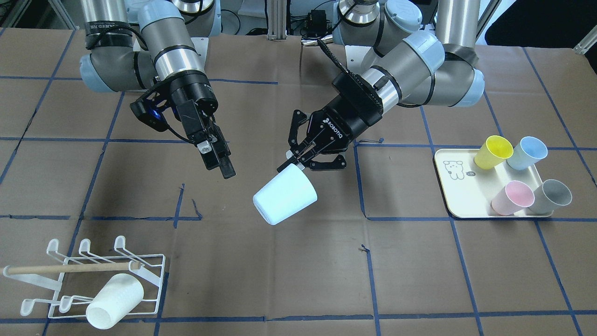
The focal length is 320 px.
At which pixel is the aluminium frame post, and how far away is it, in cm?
(276, 9), 109.2 cm
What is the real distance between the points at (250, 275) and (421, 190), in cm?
52.1
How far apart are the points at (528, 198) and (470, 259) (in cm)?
22.2
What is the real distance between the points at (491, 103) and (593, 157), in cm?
33.0
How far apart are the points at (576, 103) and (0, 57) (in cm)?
195.0
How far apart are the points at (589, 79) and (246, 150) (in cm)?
124.4
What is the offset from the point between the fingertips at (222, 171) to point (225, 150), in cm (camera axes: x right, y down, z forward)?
-0.5, -3.8, 4.9
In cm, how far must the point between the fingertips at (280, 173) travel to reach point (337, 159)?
9.6
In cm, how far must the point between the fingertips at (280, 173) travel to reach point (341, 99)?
15.6
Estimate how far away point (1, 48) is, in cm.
110.8
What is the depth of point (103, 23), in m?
0.604
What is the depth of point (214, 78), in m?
1.084
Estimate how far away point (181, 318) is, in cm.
72.3
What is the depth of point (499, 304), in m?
0.773
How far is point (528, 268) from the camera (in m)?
0.822
